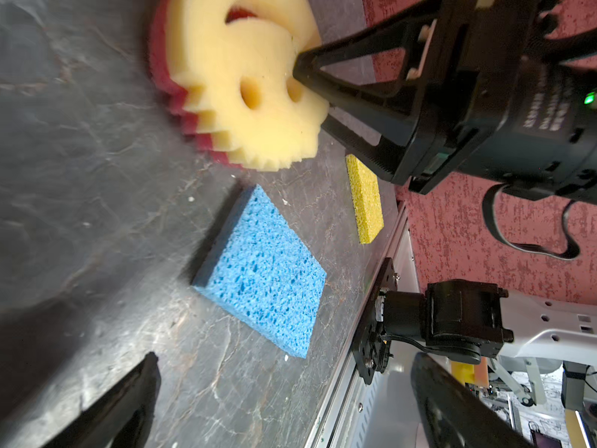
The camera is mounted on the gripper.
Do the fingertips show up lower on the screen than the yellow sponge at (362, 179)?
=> Yes.
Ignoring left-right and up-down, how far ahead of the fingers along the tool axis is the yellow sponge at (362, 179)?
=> Along the gripper's pointing direction, the yellow sponge at (362, 179) lies ahead of the fingertips by 0.272 metres.
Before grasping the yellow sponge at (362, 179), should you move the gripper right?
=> yes
